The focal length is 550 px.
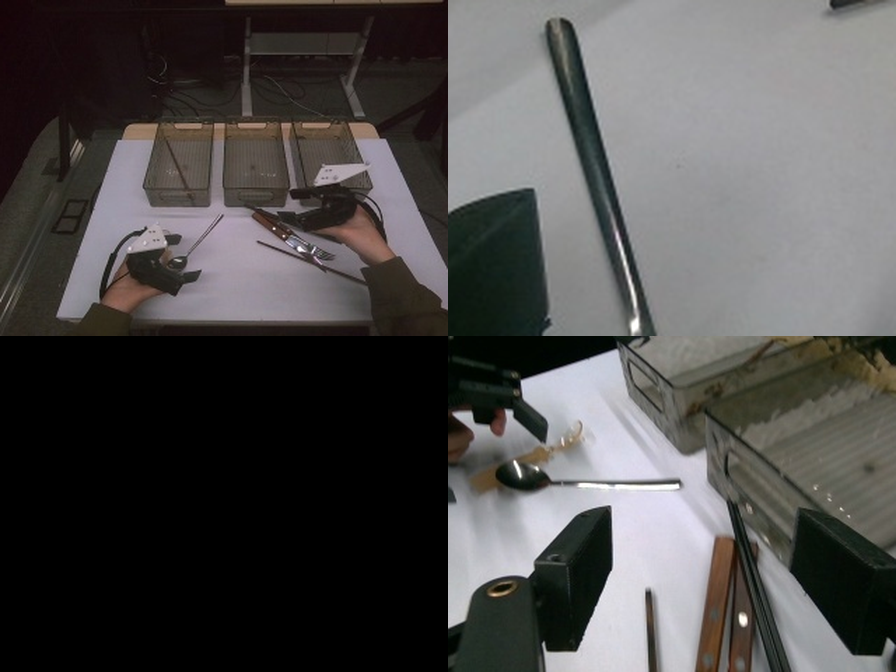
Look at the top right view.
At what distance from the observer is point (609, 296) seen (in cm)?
14.4

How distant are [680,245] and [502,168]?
0.058 m

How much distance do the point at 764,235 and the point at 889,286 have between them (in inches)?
1.48

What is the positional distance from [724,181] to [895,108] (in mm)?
74

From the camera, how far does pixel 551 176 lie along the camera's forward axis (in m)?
0.169

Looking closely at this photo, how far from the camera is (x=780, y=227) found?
15.8 centimetres

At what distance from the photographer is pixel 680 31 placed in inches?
8.50

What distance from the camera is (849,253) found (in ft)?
0.499

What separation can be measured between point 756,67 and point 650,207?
0.244ft

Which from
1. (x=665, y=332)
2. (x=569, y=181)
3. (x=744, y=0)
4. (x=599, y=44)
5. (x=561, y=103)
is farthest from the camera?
(x=744, y=0)

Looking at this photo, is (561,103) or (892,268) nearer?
(892,268)

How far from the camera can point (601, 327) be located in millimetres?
138

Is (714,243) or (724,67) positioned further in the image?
(724,67)

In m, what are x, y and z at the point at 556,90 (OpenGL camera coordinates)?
(-0.037, 0.026, -0.192)

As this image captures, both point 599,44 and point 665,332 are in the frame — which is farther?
point 599,44

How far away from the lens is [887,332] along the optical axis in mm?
137

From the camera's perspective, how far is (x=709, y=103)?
0.626ft

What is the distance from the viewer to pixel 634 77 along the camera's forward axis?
19.8 centimetres

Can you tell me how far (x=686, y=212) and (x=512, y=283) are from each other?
3.39 inches

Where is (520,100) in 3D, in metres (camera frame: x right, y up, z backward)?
(-0.048, 0.022, -0.189)

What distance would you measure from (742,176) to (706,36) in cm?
7.0

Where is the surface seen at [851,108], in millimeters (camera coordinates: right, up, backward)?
(64, 22, -191)

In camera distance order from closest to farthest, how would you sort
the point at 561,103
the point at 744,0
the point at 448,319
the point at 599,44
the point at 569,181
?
the point at 448,319 → the point at 569,181 → the point at 561,103 → the point at 599,44 → the point at 744,0
